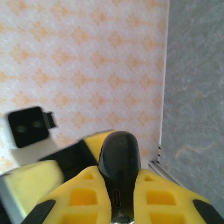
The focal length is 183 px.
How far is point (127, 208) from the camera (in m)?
0.080
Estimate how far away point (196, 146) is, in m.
0.475
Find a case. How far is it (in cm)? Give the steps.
Position in the image: (119, 163)
Edge pixels: (101, 174), (135, 179)
Apparent span = sqrt((135 - 101)^2 + (179 - 174)^2) = 34 px
Real span ≈ 1.6 cm
Depth = focal length * real span / apparent span = 183 * 1.6 / 34 = 8.6 cm
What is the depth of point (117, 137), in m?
0.095
